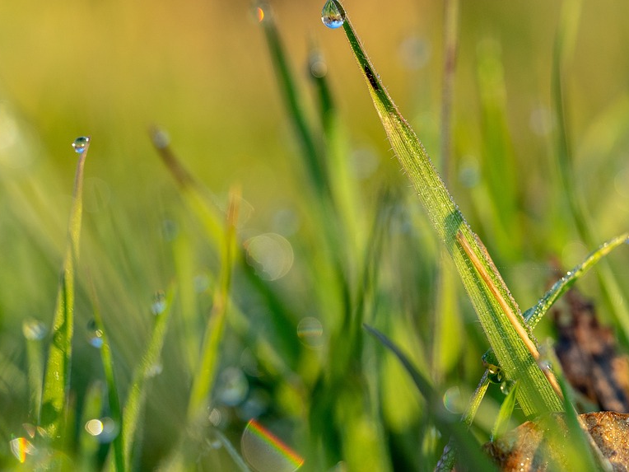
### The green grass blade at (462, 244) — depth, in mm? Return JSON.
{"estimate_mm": 91}

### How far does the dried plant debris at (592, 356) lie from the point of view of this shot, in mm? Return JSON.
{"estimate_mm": 114}

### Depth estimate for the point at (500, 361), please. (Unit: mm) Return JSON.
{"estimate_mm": 93}

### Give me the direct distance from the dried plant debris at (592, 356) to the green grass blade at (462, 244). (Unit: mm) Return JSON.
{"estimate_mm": 30}

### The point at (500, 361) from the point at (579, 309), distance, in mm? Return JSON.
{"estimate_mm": 27}

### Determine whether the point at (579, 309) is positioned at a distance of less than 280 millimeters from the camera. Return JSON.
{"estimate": true}

